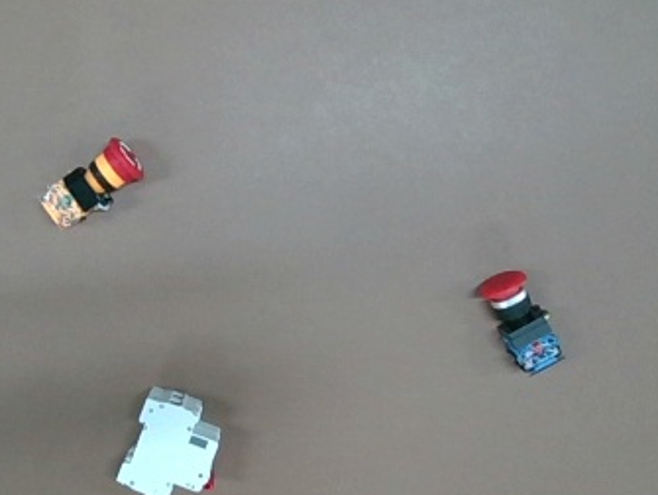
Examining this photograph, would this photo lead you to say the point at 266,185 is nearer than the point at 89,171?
No

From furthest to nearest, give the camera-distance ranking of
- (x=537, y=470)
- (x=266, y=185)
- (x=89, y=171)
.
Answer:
(x=537, y=470), (x=266, y=185), (x=89, y=171)

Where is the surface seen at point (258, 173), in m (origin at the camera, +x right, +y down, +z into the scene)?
(-0.057, -0.059, 0.607)

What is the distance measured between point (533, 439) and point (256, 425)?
0.761 feet

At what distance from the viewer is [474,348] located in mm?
638

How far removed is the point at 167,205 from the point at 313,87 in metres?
0.149

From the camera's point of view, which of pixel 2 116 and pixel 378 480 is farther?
pixel 378 480

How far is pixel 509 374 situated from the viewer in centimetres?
64.3

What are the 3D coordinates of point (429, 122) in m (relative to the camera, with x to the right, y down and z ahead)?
(0.079, -0.100, 0.614)

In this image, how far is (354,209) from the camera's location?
2.025ft

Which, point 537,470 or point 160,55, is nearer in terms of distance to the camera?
point 160,55

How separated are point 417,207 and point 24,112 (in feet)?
1.060

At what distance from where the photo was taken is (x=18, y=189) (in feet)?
1.942

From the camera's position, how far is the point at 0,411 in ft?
2.001

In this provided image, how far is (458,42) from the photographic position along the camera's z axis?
609 mm

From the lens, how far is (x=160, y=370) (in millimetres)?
617

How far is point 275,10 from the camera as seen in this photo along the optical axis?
1.951 feet

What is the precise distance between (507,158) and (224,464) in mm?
342

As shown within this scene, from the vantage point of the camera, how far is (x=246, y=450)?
63.2 cm

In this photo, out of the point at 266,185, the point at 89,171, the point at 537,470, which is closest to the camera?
the point at 89,171

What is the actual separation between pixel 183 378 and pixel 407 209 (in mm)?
229

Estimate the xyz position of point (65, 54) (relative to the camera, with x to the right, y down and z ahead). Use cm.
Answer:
(-20.8, -15.3, 58.4)

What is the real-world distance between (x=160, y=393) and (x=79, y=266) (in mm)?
122
